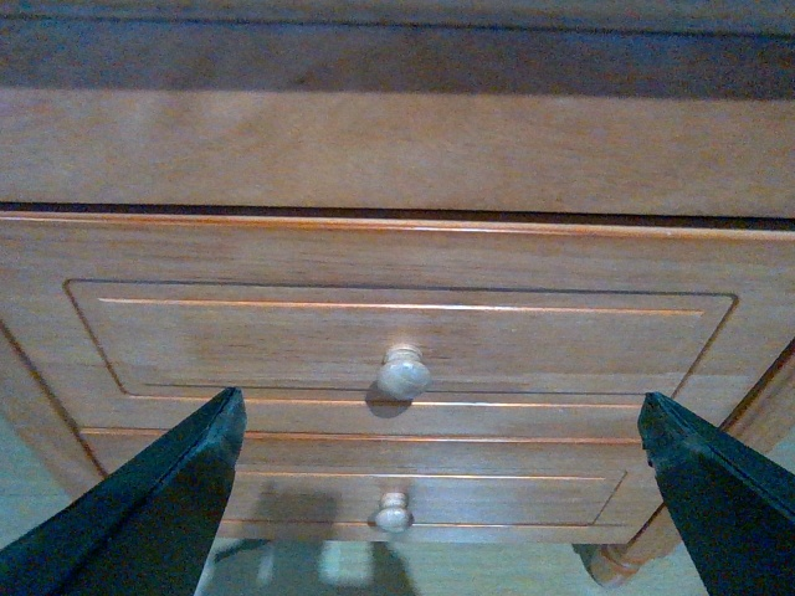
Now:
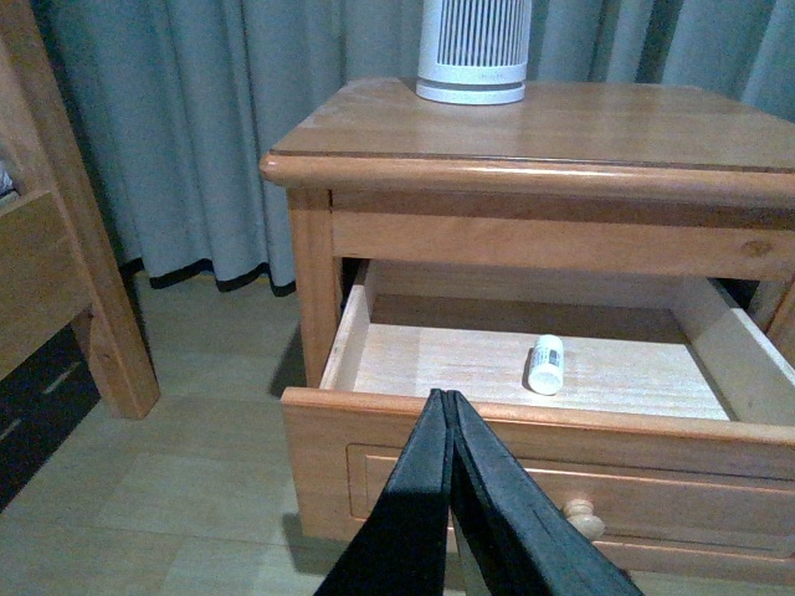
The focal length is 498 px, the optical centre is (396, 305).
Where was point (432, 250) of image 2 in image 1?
[131, 177]
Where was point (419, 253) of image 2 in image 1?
[105, 187]
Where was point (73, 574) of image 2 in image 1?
out of view
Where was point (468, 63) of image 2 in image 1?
out of view
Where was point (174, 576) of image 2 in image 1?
out of view
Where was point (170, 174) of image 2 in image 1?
out of view
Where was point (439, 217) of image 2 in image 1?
[114, 95]
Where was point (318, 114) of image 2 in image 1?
out of view
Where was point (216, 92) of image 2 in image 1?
out of view
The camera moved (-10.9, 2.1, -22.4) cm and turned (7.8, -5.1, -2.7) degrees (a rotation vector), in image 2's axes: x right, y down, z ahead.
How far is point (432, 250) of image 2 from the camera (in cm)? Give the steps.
Match in image 1: (131, 177)
Lens distortion: small
With the camera's turn undone = (131, 177) rotated by (-7.8, 5.1, 2.7) degrees = (196, 241)
Shift in x = 196 - 432 = -236 px
Pixels from centre = 196 - 396 = -200 px
Depth = (focal length * move right - pixels from centre * move ahead) / shift = (498 * (-10.9) - (-200) * (-22.4)) / (-236) = (-5428.2 - 4480) / (-236) = -9908.2 / (-236) = 42.0 cm
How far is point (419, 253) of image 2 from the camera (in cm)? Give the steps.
Match in image 1: (105, 187)
Lens distortion: small
With the camera's turn undone = (105, 187) rotated by (-7.8, 5.1, 2.7) degrees = (171, 249)
Shift in x = 171 - 419 = -248 px
Pixels from centre = 171 - 396 = -225 px
Depth = (focal length * move right - pixels from centre * move ahead) / shift = (498 * (-10.9) - (-225) * (-22.4)) / (-248) = (-5428.2 - 5040) / (-248) = -10468.2 / (-248) = 42.2 cm
